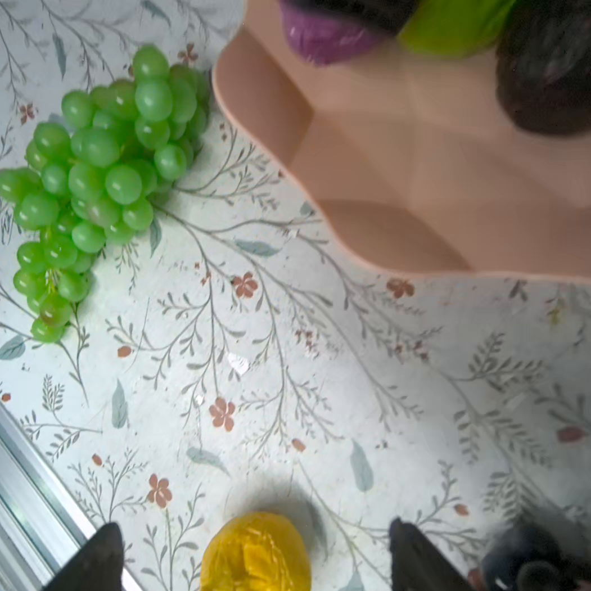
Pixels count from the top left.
If the arm carries something sideways from the yellow fruit seen at (254,572) to the dark wrinkled avocado, which direction does it move across the picture, left or right?
Right
Which side of the image centre has room free of the dark wrinkled avocado, right or left?
Left
Which of the yellow fruit seen at (254,572) or the dark wrinkled avocado would a wiper moving upward from the image's bottom border reach sooner?
The yellow fruit
